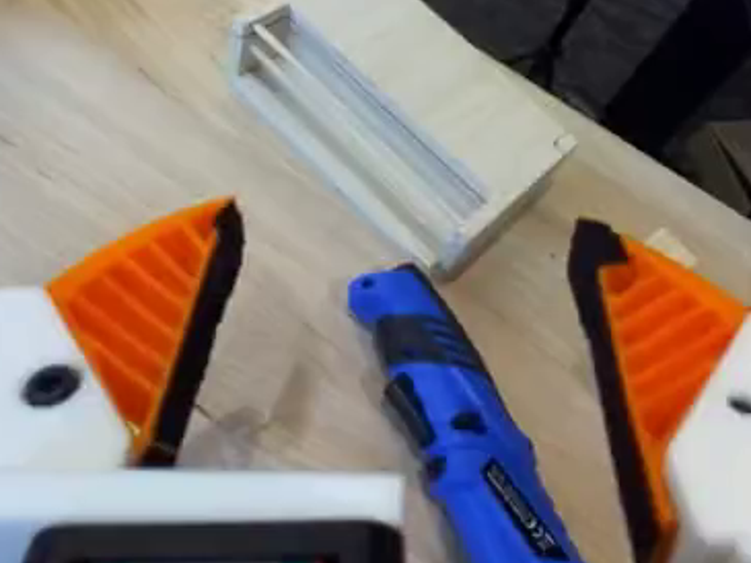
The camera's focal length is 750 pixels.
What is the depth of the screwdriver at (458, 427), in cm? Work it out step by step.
Physical size ≈ 4.6 cm
Edges: (415, 447), (505, 407)
Apparent size = √((505 − 415)² + (447 − 407)²) = 98 px
Depth = focal length × physical size ÷ apparent size = 750 × 4.6 ÷ 98 = 35.2 cm
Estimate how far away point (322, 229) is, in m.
0.426
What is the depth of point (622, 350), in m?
0.154
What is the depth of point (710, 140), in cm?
173.7
